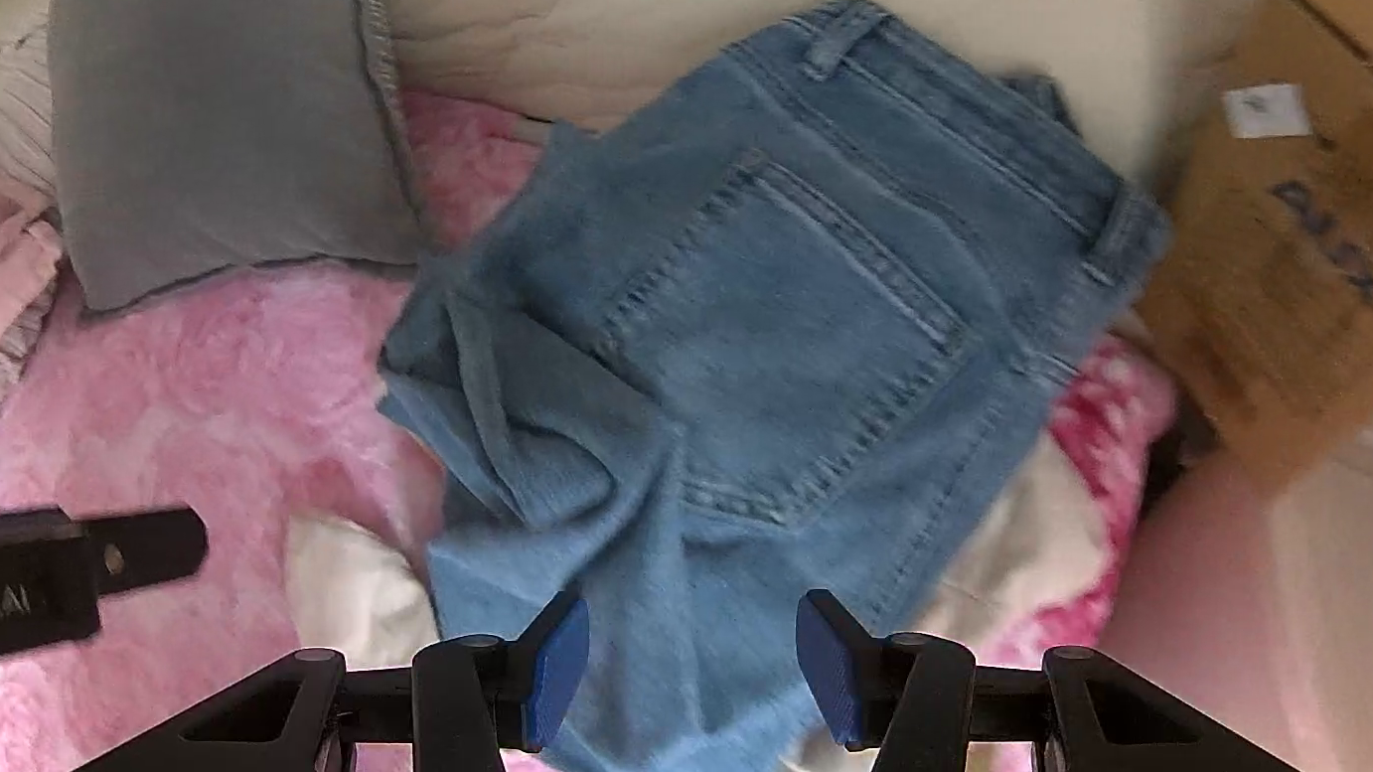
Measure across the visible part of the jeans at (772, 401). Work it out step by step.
Actual size ≈ 23.2 cm
Edge pixels: (519, 192), (957, 554)
Apparent size = sqrt((957 - 519)^2 + (554 - 192)^2) = 568 px
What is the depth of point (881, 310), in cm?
27.2
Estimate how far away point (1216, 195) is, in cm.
25.0
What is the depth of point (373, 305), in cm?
44.9
